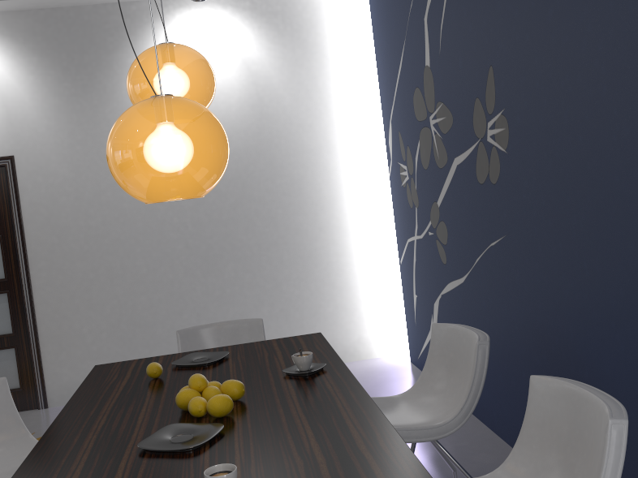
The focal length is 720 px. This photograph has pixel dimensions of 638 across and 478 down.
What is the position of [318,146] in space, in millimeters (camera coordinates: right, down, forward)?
(-4, -783, 6067)

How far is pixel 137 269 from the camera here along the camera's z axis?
591 cm

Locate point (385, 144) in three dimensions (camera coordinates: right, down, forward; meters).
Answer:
(0.54, -0.77, 5.82)

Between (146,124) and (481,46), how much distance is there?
2.17 metres

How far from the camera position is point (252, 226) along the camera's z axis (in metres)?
6.02

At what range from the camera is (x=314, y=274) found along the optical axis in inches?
241

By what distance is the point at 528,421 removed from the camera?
243 cm

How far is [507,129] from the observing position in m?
3.41

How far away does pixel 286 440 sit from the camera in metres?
2.15

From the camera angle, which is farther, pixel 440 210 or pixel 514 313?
pixel 440 210

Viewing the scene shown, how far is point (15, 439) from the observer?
3.34 m

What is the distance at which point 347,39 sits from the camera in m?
6.05

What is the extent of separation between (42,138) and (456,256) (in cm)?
347

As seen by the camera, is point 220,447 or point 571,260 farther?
point 571,260

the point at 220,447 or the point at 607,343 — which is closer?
the point at 220,447

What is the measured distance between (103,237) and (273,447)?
4.14m

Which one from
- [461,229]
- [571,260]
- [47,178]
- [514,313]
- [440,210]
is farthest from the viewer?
[47,178]

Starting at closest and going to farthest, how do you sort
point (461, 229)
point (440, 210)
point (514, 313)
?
point (514, 313) < point (461, 229) < point (440, 210)

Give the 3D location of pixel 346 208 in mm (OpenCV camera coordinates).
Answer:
(231, -264, 6127)

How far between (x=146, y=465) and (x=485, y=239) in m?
2.37

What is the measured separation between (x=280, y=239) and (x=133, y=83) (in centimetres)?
336

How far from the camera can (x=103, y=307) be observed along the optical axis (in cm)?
589

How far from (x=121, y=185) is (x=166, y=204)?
12.9 feet
